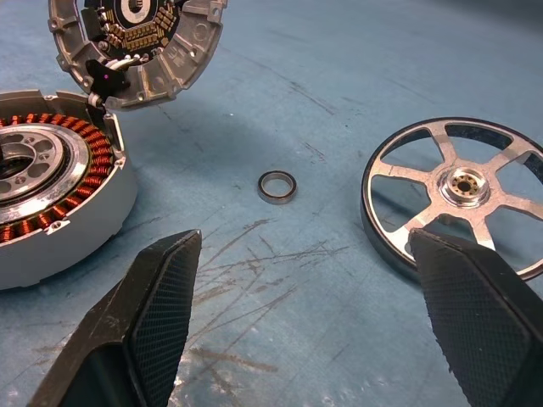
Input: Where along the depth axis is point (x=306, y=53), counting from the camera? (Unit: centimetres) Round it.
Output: Looks like 27 centimetres.
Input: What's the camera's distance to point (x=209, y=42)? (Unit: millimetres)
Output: The camera is 138 millimetres from point (x=209, y=42).
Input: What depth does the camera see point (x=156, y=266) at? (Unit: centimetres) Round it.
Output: About 8 centimetres from the camera.
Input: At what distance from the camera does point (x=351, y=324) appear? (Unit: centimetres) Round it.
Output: The depth is 13 centimetres.
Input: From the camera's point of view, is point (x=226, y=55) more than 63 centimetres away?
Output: no
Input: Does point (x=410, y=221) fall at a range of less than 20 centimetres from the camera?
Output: yes
